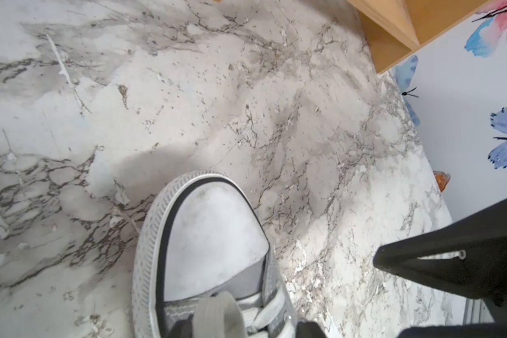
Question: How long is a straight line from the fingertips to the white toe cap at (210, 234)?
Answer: Roughly 5.4 cm.

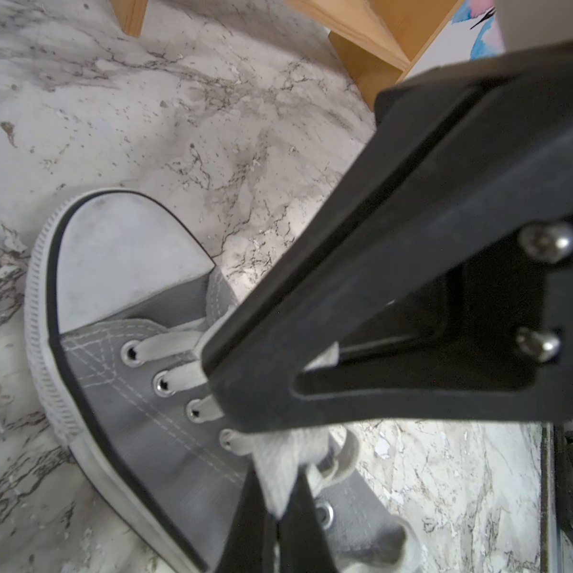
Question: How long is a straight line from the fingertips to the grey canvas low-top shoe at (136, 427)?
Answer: Roughly 5.5 cm.

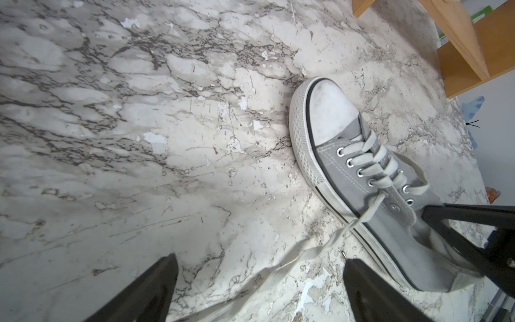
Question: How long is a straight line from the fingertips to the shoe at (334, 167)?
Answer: Roughly 11.3 cm.

